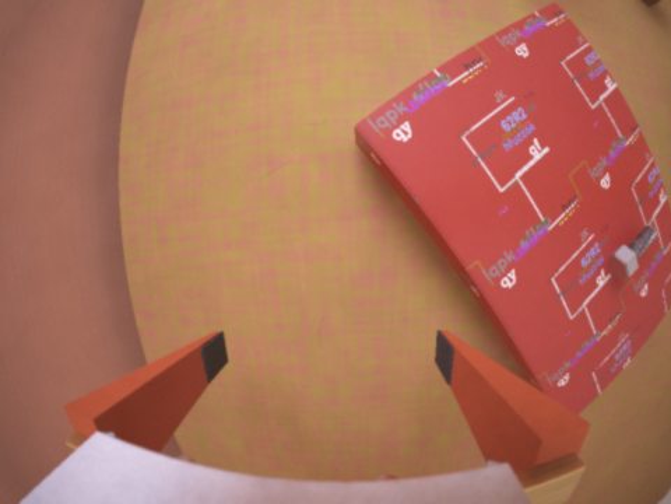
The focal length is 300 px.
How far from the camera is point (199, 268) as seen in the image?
16.9cm

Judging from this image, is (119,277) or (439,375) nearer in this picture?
(439,375)

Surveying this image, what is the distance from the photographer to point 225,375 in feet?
0.586

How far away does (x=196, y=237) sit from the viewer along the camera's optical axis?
166 millimetres

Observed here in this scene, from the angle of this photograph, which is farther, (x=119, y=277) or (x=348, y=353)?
(x=119, y=277)

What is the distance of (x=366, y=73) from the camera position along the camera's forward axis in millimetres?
145

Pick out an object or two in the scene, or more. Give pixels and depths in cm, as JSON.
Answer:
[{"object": "book", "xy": [536, 199], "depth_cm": 11.4}, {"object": "bolt", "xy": [626, 255], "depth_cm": 10.0}]

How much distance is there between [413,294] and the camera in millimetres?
161

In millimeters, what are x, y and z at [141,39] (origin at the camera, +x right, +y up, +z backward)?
(-149, 157, -149)

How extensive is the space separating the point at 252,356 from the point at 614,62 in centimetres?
34.8

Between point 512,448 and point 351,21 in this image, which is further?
point 351,21

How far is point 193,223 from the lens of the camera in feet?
0.541

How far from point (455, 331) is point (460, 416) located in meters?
0.070

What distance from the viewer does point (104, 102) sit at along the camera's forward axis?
6.44 inches

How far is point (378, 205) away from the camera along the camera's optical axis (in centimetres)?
15.5

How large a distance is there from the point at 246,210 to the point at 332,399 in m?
0.128

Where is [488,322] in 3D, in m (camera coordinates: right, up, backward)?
(0.092, -0.043, -0.160)

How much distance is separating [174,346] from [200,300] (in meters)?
0.046
